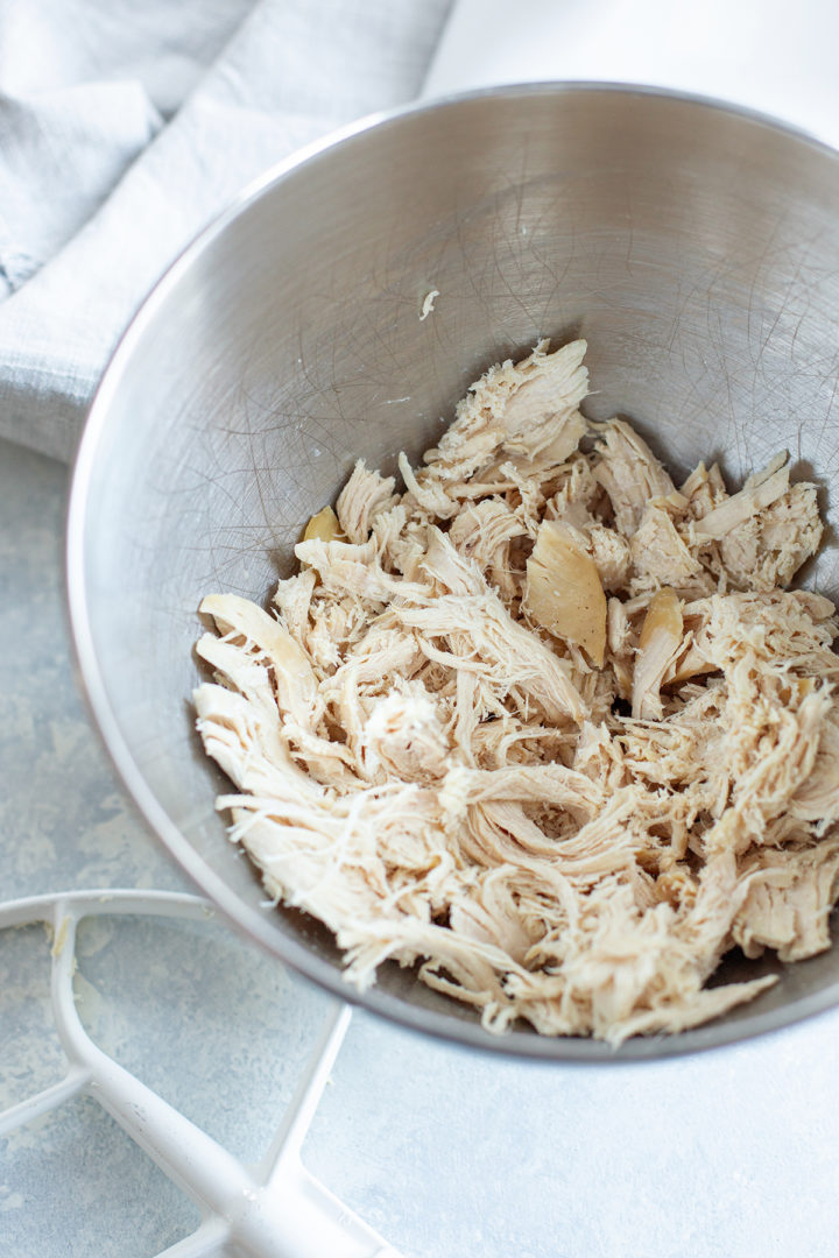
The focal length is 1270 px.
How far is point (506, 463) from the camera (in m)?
0.332
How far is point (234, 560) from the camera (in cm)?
31.0
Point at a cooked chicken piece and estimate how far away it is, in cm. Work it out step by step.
Pixel: (566, 588)
Opposite edges: (544, 521), (598, 666)
Size in the image = √((598 - 544)² + (666 - 521)²) = 155 px
Physical size ≈ 3.9 cm
Depth = focal length × physical size / size in the image = 1270 × 3.9 / 155 = 32.0 cm
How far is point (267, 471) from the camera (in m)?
0.313
